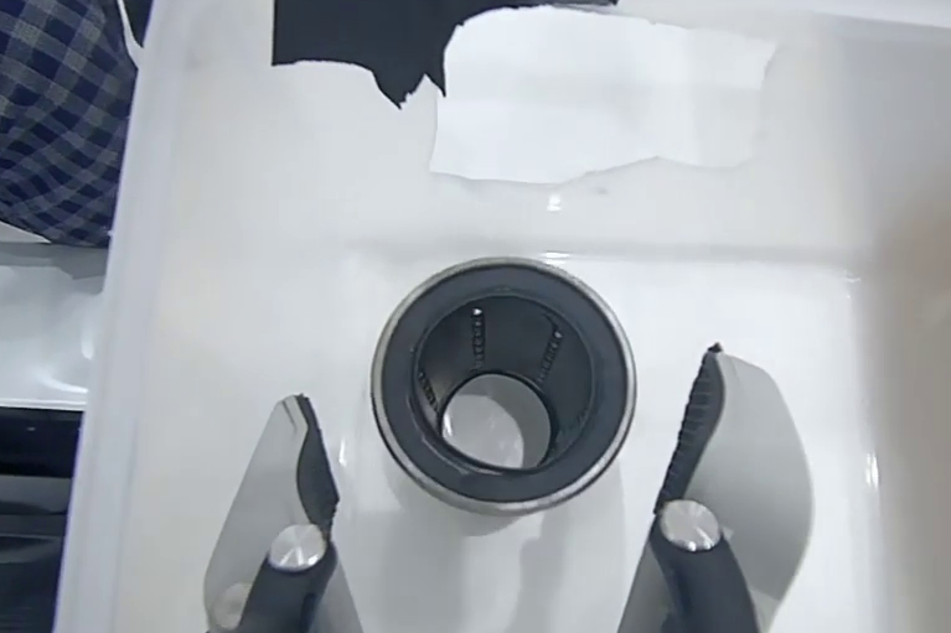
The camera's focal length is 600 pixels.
would the black bearing at (x=500, y=489) be more than 4 inches across nope
What depth does the camera see the black bearing at (x=500, y=489) at? 4.4 inches
